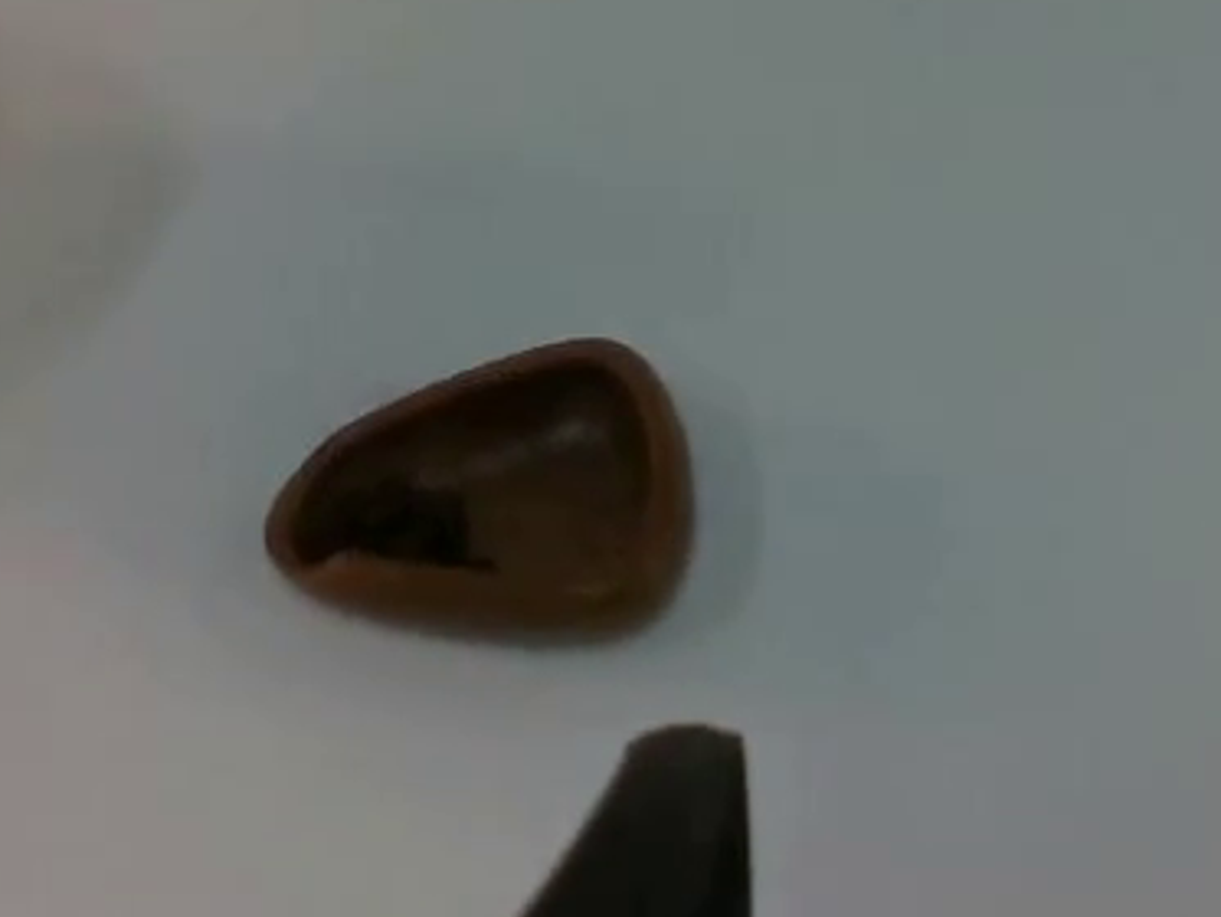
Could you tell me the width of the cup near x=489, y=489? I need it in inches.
3.7

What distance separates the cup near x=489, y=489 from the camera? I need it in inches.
18.4

